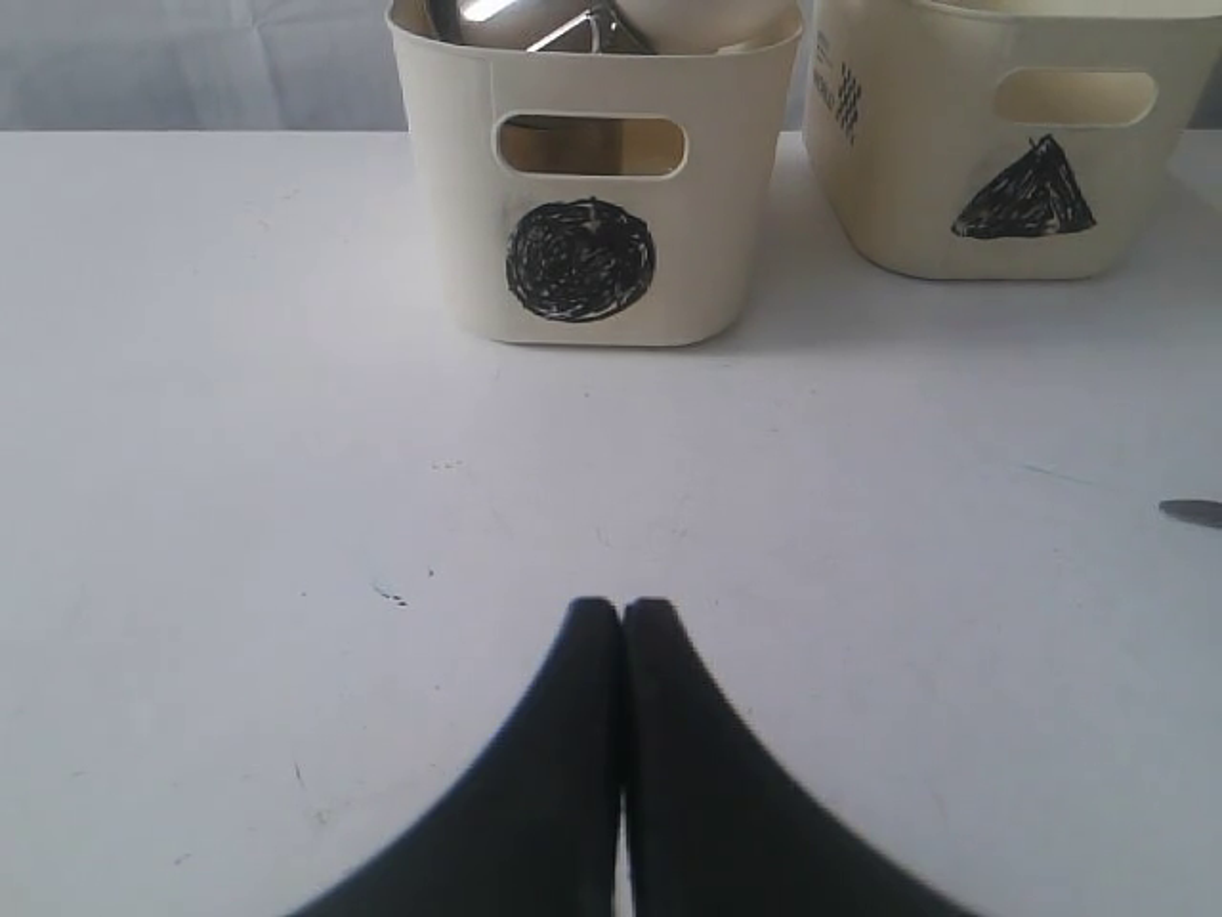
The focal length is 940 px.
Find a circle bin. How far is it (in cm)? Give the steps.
Location: (592, 287)
Edges: (416, 171), (768, 176)
Size in pixels = sqrt((768 - 416)^2 + (176 - 171)^2) = 352 px
Actual size: about 15.1 cm
Distance from the camera = focal length * actual size / size in pixels = 940 * 15.1 / 352 = 40.3 cm
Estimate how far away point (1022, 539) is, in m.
0.359
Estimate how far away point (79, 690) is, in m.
0.292
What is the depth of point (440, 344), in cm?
46.0
